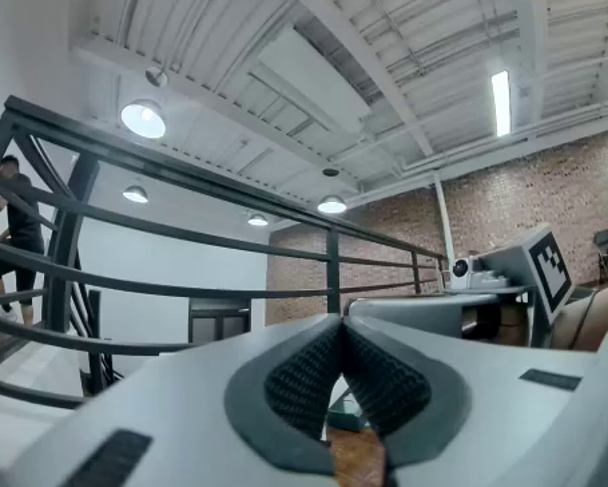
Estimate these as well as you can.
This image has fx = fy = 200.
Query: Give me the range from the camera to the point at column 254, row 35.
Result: approx. 178 centimeters
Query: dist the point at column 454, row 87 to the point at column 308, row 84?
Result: approx. 238 centimeters
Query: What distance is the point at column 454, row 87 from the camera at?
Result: approx. 206 centimeters
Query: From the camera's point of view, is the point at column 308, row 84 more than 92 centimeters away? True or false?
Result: true
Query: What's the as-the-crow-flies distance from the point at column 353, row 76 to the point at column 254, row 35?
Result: approx. 150 centimeters
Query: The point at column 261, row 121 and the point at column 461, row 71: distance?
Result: approx. 349 centimeters
